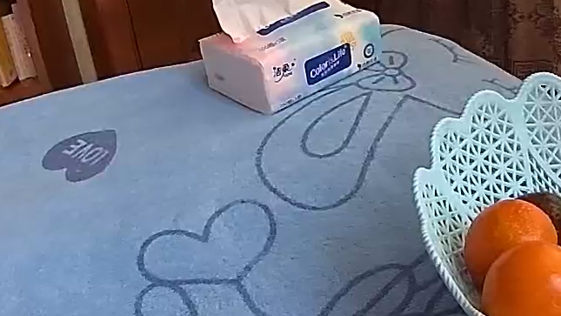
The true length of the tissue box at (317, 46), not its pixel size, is 151 mm.
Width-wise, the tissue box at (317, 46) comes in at 64 mm.
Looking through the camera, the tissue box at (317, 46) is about 403 mm away.
